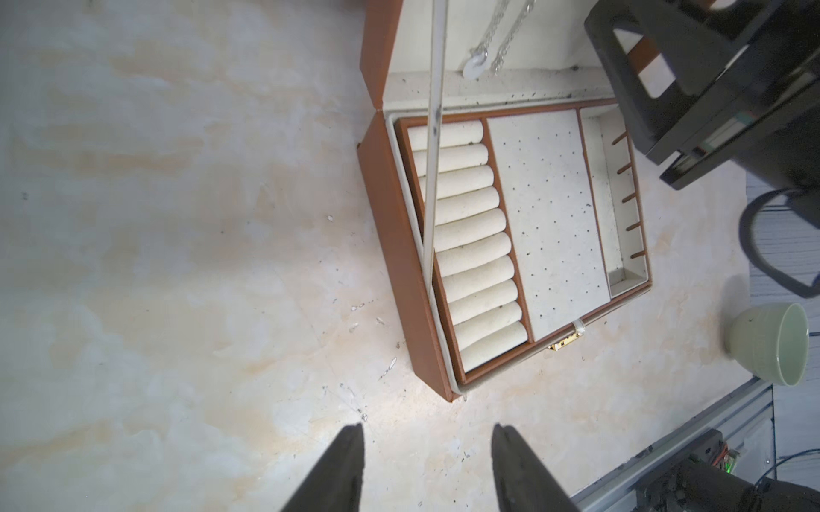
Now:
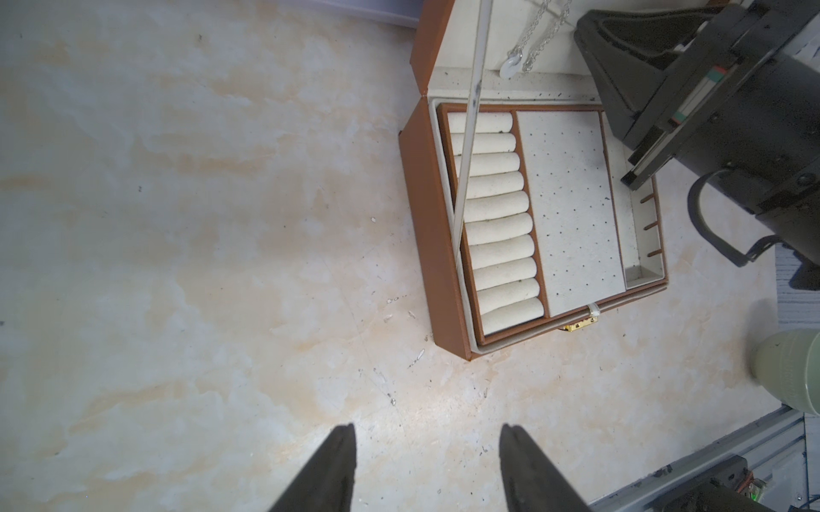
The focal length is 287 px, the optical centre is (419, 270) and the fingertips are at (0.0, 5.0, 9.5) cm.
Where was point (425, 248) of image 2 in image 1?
[391, 262]
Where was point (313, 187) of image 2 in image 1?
[255, 184]
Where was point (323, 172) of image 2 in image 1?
[265, 166]
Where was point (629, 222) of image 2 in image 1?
[611, 223]
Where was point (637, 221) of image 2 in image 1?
[619, 221]
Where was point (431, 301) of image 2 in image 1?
[400, 306]
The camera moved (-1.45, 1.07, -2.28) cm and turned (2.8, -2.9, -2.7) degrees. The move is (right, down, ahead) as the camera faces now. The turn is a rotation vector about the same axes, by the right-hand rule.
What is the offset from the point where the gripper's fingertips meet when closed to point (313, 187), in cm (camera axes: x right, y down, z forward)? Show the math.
Same point in image 1: (255, 184)
Lens distortion: small
With the camera's turn undone = (255, 184) rotated by (-2.8, 2.9, 2.7) degrees = (279, 194)
Parallax in x = 279 - 313 = -34 px
Pixels from centre = 279 - 419 = -140 px
Depth = (focal length * move right - pixels from centre * move ahead) / parallax = (287 * (-1.45) - (-140) * (-2.28)) / (-34) = (-416.15 - 319.2) / (-34) = -735.35 / (-34) = 21.6 cm
Right of the camera ~ -8.0 cm
Down from the camera ~ -5.8 cm
From the fingertips = (right, down, depth) - fingertips = (-8.0, -5.8, 21.6) - (0.0, 5.0, 9.5) = (-8.0, -10.8, 12.1) cm
Between the fingers? no
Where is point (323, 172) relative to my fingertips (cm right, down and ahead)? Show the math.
Same point in image 1: (265, 166)
Lens distortion: small
With the camera's turn undone = (265, 166) rotated by (-2.8, 2.9, 2.7) degrees = (290, 177)
Parallax in x = 290 - 323 = -33 px
Pixels from centre = 290 - 419 = -129 px
Depth = (focal length * move right - pixels from centre * move ahead) / parallax = (287 * (-1.45) - (-129) * (-2.28)) / (-33) = (-416.15 - 294.12) / (-33) = -710.27 / (-33) = 21.5 cm
Right of the camera ~ -7.2 cm
Down from the camera ~ -6.9 cm
From the fingertips = (right, down, depth) - fingertips = (-7.2, -6.9, 21.5) - (0.0, 5.0, 9.5) = (-7.2, -11.9, 12.0) cm
Between the fingers? no
